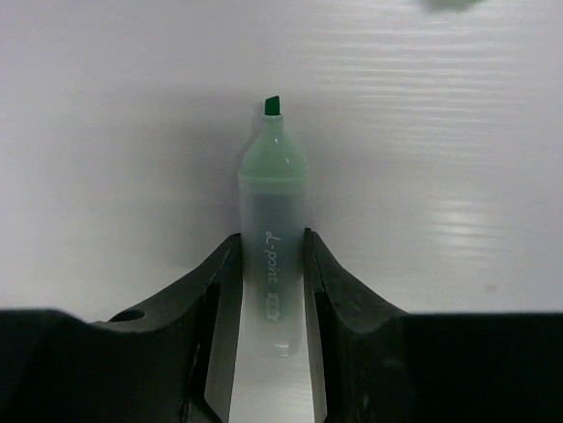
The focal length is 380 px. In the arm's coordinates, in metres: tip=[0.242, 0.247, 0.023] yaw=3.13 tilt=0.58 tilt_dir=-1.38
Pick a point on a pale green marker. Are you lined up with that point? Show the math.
Pale green marker: at (273, 176)
Going straight down, the gripper lands at: (273, 242)
Error right in the image ≈ 0.002 m
Error up in the image ≈ 0.029 m
Image right, in the arm's axes = (cos(yaw), sin(yaw)) = (cos(3.13), sin(3.13)) = (-1.000, 0.012)
Image up, in the arm's axes = (-sin(yaw), cos(yaw)) = (-0.012, -1.000)
Move = error right * image right + error up * image up = 0.002 * (-1.000, 0.012) + 0.029 * (-0.012, -1.000) = (-0.002, -0.029) m
Target = tip + move = (0.242, 0.247) + (-0.002, -0.029) = (0.240, 0.218) m
Length of the move = sqrt((-0.002)^2 + (-0.029)^2) = 0.029 m
Lined up (within 0.02 m)? 0.029 >= 0.02, so no
